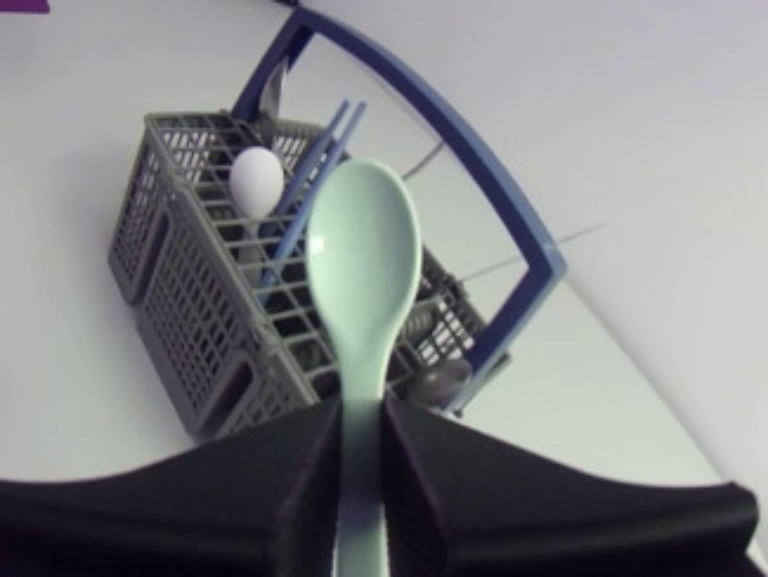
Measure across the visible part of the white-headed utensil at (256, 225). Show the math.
Actual span ≈ 6.3 cm
Opposite edges: (256, 147), (256, 277)
Span in the image = 277 − 147 = 130 px
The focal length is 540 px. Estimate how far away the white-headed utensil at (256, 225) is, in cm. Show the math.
Distance from the camera = focal length × actual span ÷ span in the image = 540 × 6.3 ÷ 130 = 26.2 cm
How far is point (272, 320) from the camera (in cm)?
23.5
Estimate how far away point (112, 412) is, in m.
0.278
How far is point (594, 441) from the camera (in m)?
0.513
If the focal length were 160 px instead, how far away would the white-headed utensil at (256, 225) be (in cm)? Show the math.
Distance from the camera = focal length × actual span ÷ span in the image = 160 × 6.3 ÷ 130 = 7.8 cm
